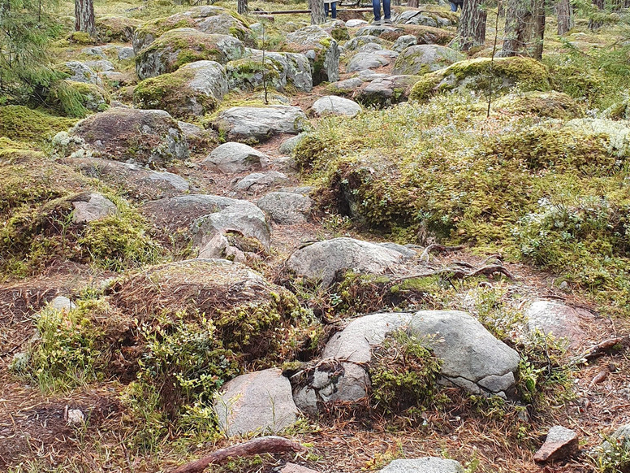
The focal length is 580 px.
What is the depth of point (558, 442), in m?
2.48
